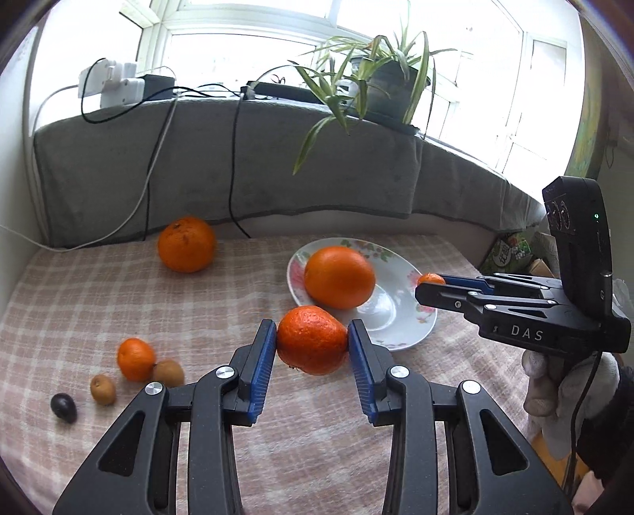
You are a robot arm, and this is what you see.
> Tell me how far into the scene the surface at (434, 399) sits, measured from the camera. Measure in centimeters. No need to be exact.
around 6 cm
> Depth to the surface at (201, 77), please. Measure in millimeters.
around 726 mm
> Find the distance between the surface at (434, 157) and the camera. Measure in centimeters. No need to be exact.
around 39 cm
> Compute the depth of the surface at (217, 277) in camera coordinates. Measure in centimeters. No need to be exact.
around 28 cm
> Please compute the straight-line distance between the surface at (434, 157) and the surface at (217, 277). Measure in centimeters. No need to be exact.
around 42 cm
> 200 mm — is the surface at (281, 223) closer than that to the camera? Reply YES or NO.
NO
